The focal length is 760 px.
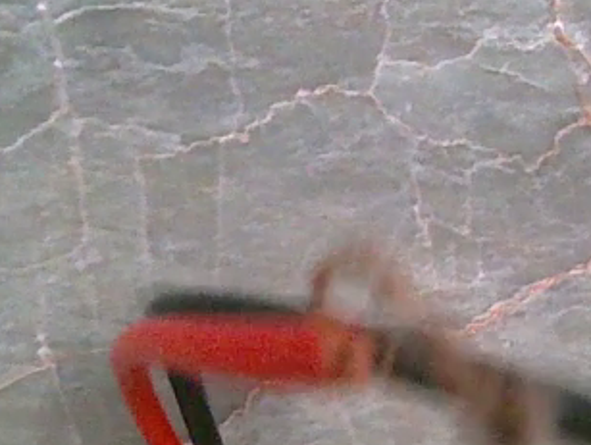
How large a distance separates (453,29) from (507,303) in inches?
1.58

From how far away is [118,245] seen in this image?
98 mm

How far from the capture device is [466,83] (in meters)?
0.110

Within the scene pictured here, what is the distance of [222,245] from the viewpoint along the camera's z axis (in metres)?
0.100

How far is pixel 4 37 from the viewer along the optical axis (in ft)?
0.331

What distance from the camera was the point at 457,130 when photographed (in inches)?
4.26

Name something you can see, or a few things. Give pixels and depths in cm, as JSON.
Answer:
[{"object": "grey marbled table", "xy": [25, 68], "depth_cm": 10.1}]

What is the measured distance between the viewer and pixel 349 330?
100 mm

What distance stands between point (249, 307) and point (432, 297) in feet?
0.082

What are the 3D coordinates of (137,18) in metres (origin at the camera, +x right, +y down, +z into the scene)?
(-0.021, -0.027, 0.104)

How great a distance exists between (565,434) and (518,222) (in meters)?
0.031

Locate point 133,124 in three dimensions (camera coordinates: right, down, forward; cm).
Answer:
(-2.1, -1.2, 10.1)

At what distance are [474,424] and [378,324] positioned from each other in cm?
1.9

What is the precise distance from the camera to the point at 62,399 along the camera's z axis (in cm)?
9.3

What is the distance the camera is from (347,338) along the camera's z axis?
0.100 metres
